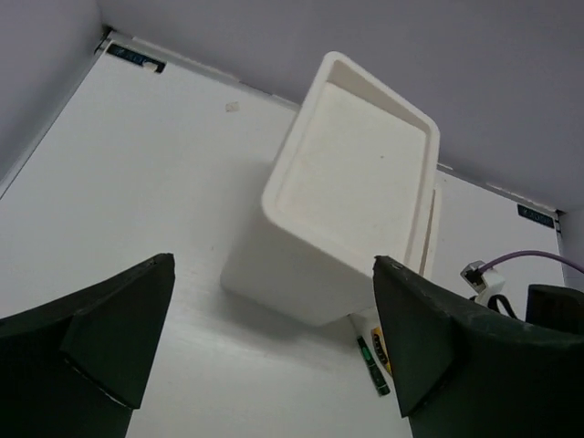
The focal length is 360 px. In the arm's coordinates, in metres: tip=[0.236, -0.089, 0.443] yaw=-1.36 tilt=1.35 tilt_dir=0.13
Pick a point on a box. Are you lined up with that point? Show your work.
Box: pixel (351, 182)
Where the gripper would land if lowered straight down: (184, 356)
Gap right in the picture ≈ 0.154 m
Gap up in the picture ≈ 0.181 m
Picture right, in the arm's axes = (cos(yaw), sin(yaw)) = (cos(-1.36), sin(-1.36)) = (0.209, -0.978)
Picture up, in the arm's axes = (-sin(yaw), cos(yaw)) = (0.978, 0.209)
Move = gap right × picture right + gap up × picture up = 0.154 × (0.209, -0.978) + 0.181 × (0.978, 0.209) = (0.209, -0.113) m
Goal = tip + move = (0.236, -0.089) + (0.209, -0.113) = (0.445, -0.202) m
Length of the move = √(0.209² + (-0.113)²) = 0.238 m
Lined up (within 0.02 m)? 0.238 ≥ 0.02, so no
